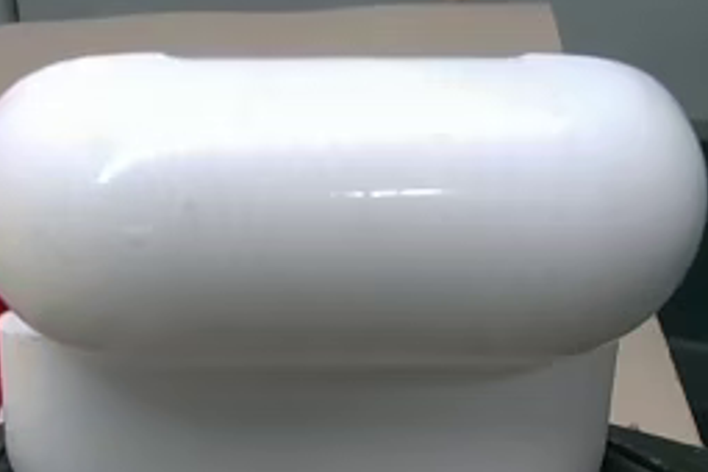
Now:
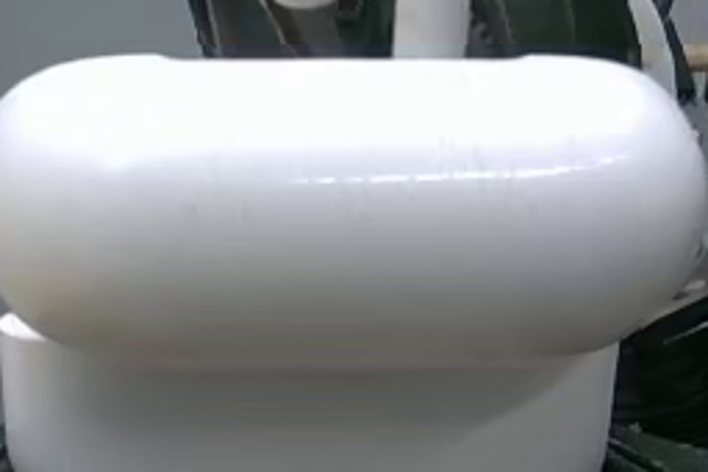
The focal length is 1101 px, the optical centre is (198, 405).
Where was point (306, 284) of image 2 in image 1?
moved
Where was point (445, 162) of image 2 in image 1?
moved
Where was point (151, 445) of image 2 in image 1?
moved
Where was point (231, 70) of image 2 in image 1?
on the gripper
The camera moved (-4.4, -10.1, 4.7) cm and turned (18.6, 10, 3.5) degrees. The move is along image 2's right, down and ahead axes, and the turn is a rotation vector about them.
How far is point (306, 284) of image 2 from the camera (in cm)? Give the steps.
Match in image 1: it moved, so can't triangulate
Estimated depth ≈ 7.1 cm
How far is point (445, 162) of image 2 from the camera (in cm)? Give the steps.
Match in image 1: it moved, so can't triangulate
Estimated depth ≈ 7.0 cm
